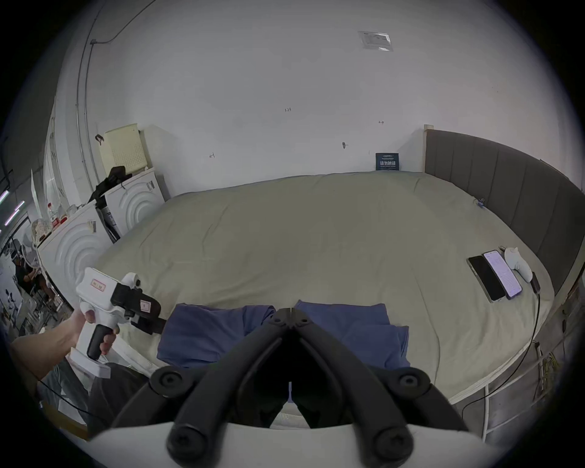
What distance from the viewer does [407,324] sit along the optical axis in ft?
0.756

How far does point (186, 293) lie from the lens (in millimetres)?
361

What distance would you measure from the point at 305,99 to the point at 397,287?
3.762 feet

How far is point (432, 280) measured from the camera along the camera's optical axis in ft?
0.935

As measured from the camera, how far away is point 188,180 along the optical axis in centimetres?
130.5

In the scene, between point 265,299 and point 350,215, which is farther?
point 350,215

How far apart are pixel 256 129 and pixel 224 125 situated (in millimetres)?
253

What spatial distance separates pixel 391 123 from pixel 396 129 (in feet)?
0.178

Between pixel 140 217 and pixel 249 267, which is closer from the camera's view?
pixel 249 267

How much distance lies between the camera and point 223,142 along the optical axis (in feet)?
3.617

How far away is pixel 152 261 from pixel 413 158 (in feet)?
5.255

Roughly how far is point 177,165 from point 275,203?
117.4cm

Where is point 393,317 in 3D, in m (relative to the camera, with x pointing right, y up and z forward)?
(0.177, -0.146, 0.249)

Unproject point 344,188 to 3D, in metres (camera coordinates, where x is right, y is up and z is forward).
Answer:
(0.248, 0.223, 0.791)

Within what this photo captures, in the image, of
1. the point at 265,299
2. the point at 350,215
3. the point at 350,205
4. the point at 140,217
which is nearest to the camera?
the point at 265,299

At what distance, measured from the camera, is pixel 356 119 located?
921mm

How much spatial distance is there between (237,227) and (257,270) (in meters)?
0.247

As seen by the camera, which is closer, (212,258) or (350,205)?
(212,258)

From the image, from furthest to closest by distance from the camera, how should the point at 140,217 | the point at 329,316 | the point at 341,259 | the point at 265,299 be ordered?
the point at 140,217 > the point at 341,259 > the point at 265,299 > the point at 329,316

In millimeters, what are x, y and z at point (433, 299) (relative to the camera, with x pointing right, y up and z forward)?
(276, -127, 251)

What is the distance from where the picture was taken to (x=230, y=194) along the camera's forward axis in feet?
3.252

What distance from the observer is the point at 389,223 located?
0.483 m

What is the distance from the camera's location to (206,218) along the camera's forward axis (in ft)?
2.363
